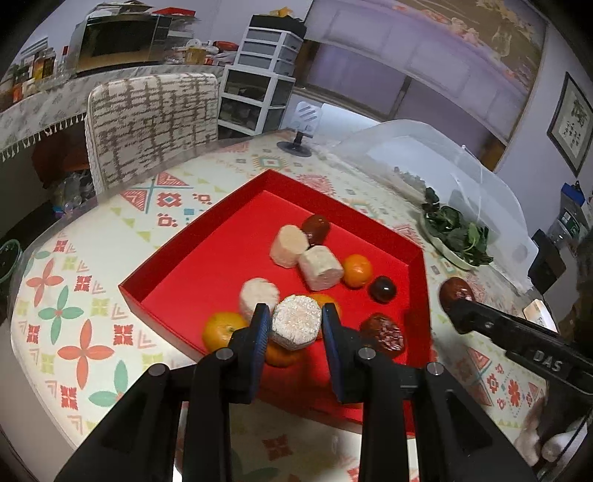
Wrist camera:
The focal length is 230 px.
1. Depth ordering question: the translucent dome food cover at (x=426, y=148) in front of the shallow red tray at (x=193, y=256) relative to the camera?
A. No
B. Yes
A
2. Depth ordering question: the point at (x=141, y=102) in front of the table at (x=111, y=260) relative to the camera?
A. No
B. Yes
A
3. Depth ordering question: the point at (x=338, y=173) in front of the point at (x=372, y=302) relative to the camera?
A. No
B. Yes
A
